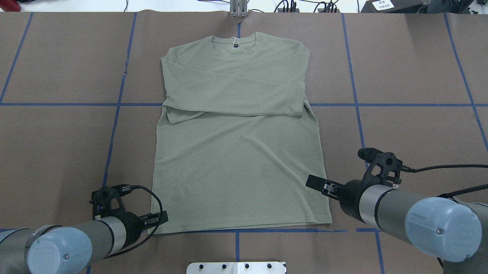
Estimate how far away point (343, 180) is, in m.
0.813
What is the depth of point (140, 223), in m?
0.594
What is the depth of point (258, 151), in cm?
84.0
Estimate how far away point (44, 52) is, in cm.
97.2
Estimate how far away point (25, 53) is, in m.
0.963
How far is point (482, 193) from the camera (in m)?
0.798
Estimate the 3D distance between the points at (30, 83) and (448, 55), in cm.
149.2
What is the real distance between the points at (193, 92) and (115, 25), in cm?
43.9
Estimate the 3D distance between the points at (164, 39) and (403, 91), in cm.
87.8
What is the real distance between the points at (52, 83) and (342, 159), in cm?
100.8
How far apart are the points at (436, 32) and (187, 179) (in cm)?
107.0
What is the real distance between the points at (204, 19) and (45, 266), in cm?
91.3
